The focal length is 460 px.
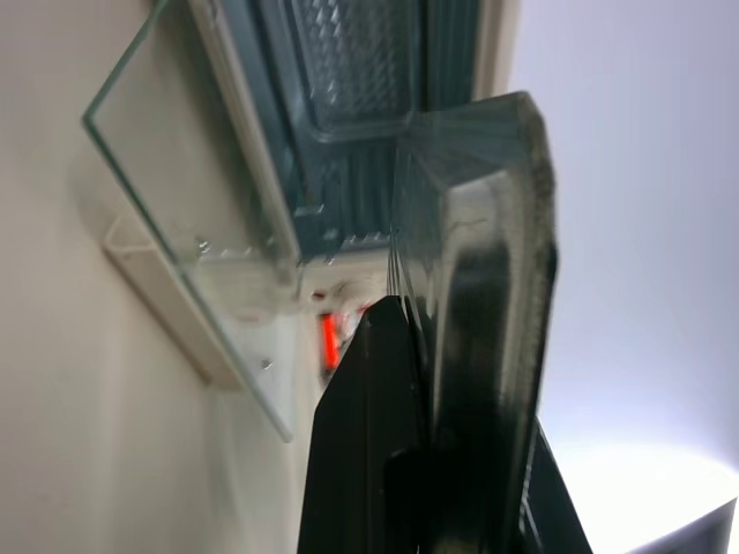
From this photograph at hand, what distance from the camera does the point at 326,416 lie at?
0.065m

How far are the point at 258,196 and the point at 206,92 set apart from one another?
4.06 inches

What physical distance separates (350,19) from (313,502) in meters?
0.431

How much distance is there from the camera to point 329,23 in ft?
1.312

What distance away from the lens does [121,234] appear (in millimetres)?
202

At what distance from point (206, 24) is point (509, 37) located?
201 millimetres

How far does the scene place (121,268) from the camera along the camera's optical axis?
0.202 meters

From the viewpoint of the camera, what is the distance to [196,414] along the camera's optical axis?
10.10 inches

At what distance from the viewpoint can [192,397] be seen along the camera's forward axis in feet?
0.827

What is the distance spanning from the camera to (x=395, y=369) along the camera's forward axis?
0.066 meters

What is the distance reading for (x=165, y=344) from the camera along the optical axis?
231 millimetres

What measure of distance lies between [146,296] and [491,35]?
28.4cm

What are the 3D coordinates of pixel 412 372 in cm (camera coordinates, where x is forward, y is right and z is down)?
(6.5, 0.6, 1.3)

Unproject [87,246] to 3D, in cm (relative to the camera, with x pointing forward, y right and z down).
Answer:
(18.2, -11.4, -1.3)

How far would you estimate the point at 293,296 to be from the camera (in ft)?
1.531

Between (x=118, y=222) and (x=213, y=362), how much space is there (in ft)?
0.343

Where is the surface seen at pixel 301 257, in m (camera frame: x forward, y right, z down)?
(0.444, -0.066, -0.021)

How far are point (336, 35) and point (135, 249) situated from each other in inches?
11.82
